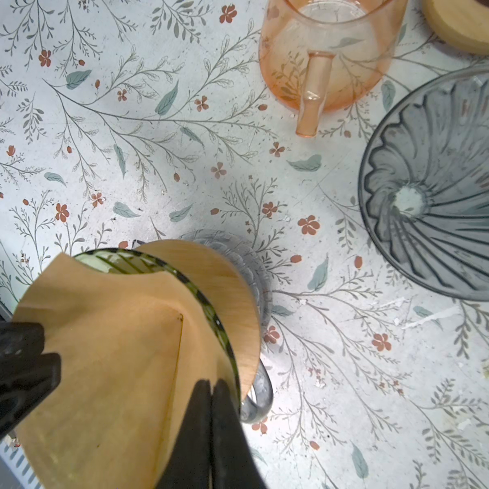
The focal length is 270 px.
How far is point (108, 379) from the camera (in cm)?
13.2
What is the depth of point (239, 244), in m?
0.251
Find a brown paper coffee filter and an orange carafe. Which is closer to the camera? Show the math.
Brown paper coffee filter: pixel (132, 415), depth ≈ 12.5 cm
Orange carafe: pixel (328, 43), depth ≈ 16.4 cm
Compare the depths: 12.5 < 16.4
Closer: brown paper coffee filter
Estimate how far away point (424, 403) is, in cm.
21.4
